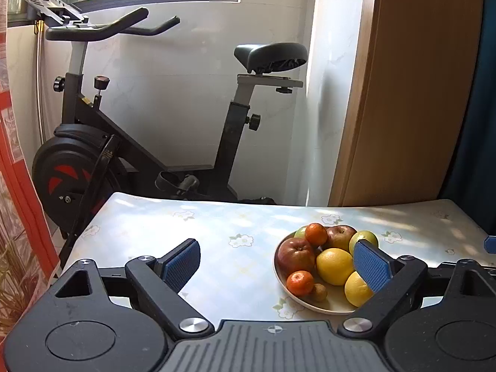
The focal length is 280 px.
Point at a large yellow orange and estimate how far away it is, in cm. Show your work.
Pixel: (333, 263)
Endpoints: (323, 280), (344, 250)
Span in the image = √((344 − 323)² + (280 − 250)²) = 37 px
True span ≈ 5.5 cm
Depth = focal length × true span / span in the image = 280 × 5.5 / 37 = 41.6 cm
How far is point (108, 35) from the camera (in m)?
0.49
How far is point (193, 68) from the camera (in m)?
1.01
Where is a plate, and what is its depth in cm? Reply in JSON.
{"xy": [335, 304], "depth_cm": 38.1}
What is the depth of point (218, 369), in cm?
4.4
